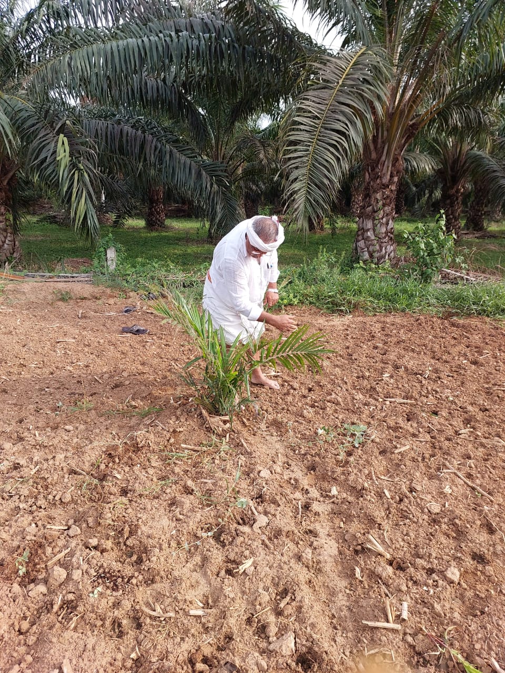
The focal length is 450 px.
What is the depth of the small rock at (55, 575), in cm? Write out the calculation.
Edges: (54, 565), (54, 588)
True size across the view ≈ 9.0 cm
Size in pixels = 588 − 565 = 23 px
Distance = focal length × true size / size in pixels = 450 × 9.0 / 23 = 176.1 cm
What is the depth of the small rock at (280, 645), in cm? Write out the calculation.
Edges: (268, 647), (295, 647)
True size across the view ≈ 9.4 cm
Size in pixels = 295 − 268 = 27 px
Distance = focal length × true size / size in pixels = 450 × 9.4 / 27 = 156.7 cm
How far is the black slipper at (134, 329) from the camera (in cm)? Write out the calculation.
Edges: (121, 328), (148, 331)
True size across the view ≈ 27.0 cm
Size in pixels = √((148 − 121)² + (331 − 328)²) = 27 px
Distance = focal length × true size / size in pixels = 450 × 27.0 / 27 = 450.0 cm
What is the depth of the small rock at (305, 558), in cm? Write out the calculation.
Edges: (306, 547), (308, 568)
True size across the view ≈ 8.6 cm
Size in pixels = √((308 − 306)² + (568 − 547)²) = 21 px
Distance = focal length × true size / size in pixels = 450 × 8.6 / 21 = 184.3 cm
